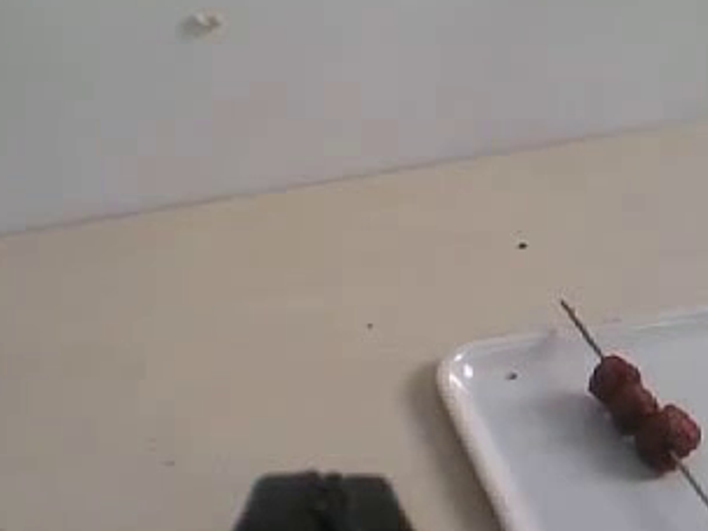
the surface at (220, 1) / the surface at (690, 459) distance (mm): 364
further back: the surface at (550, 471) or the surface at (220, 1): surface at (220, 1)
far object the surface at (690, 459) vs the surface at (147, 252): surface at (147, 252)
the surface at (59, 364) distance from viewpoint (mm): 614
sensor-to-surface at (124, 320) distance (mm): 647
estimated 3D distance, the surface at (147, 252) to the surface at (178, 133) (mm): 78
